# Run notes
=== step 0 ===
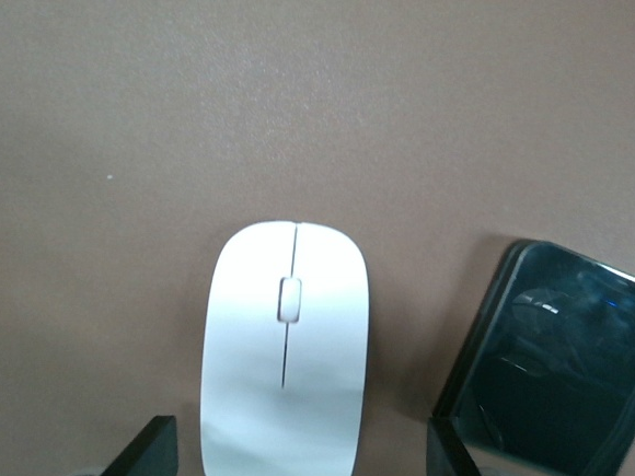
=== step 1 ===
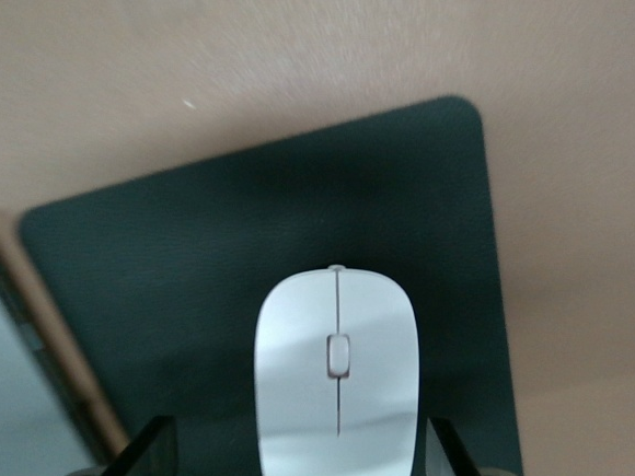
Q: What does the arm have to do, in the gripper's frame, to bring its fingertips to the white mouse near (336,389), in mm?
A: 13 millimeters to the right, then 21 millimeters up, then 13 millimeters back
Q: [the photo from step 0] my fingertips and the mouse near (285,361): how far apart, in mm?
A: 27 millimeters
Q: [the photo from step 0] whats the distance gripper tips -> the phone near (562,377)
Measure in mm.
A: 103 millimeters
